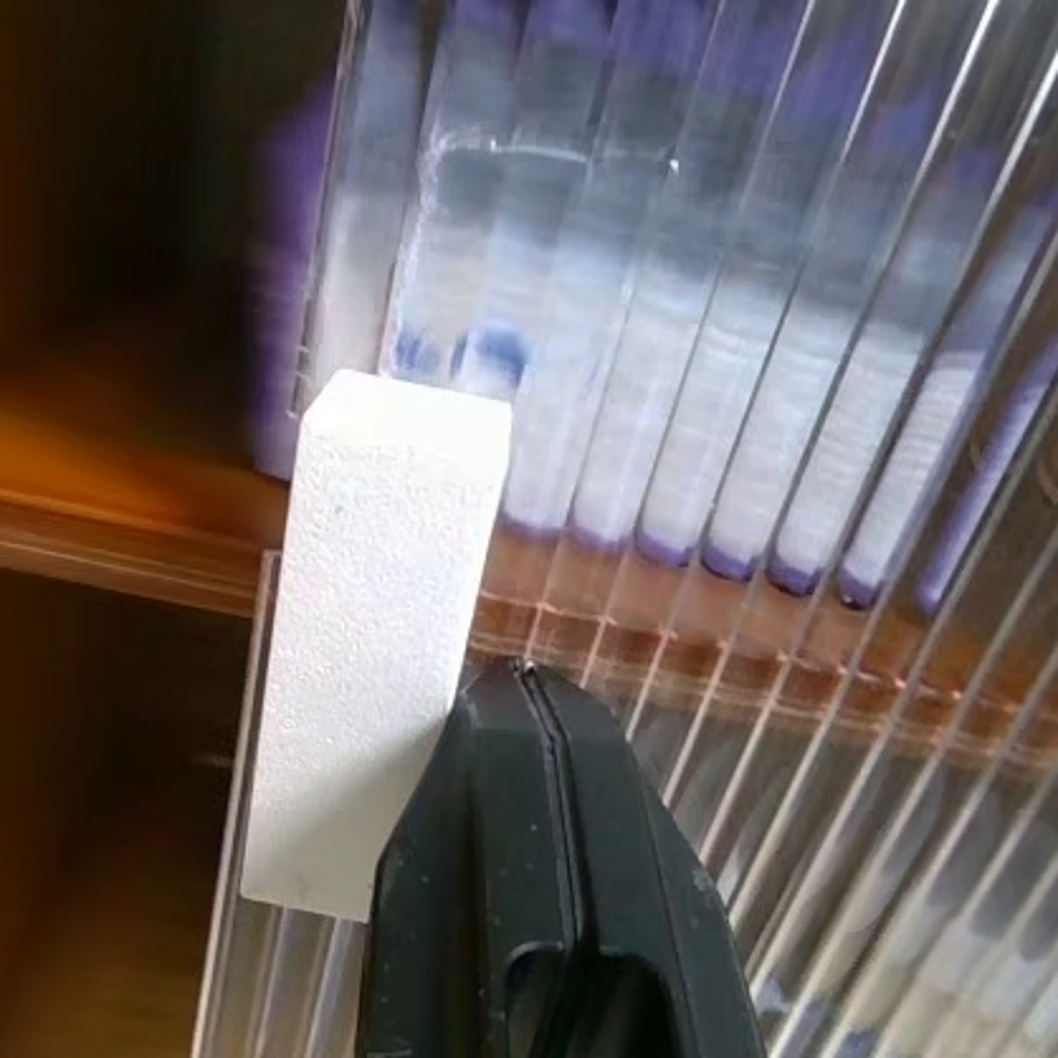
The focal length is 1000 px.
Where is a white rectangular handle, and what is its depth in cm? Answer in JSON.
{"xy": [375, 634], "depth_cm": 9.4}
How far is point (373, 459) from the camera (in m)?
0.09
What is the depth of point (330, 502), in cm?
9.5
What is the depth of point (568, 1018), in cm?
7.1
